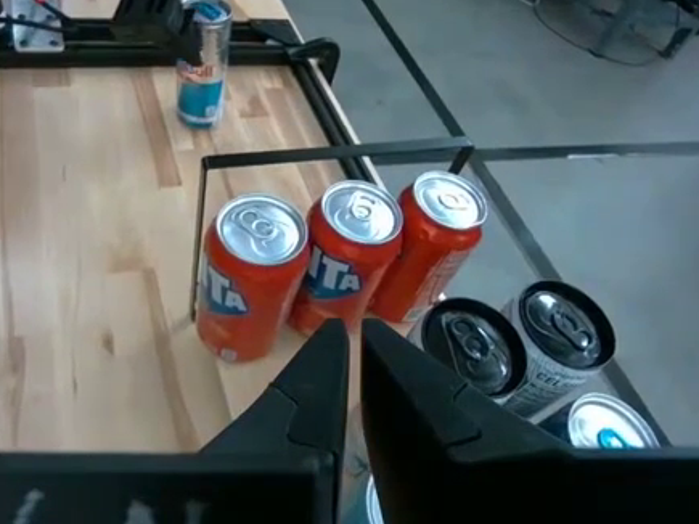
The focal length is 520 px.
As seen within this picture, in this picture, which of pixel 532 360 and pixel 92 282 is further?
pixel 92 282

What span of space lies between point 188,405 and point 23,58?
44.7 centimetres

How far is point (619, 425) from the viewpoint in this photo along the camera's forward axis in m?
0.278

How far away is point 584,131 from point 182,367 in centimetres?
247.3

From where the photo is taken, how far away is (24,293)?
41.2 cm

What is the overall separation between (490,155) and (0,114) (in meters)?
1.917

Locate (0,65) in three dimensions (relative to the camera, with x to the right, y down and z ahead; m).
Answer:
(-0.390, -0.220, 0.551)

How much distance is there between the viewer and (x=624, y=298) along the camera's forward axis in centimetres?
187.4

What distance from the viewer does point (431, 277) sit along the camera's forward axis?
389 mm

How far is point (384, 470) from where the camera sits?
8.5cm

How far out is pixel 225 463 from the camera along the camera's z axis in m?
0.035

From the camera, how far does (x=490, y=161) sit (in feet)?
7.023

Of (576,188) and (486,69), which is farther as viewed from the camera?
(486,69)

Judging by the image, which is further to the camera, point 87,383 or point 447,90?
point 447,90

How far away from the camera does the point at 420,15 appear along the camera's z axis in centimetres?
273.3

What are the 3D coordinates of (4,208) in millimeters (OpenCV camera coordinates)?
(-315, -49, 452)

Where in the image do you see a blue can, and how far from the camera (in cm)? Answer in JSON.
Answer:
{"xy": [208, 68], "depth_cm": 52.0}

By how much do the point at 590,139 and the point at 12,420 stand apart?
2561mm
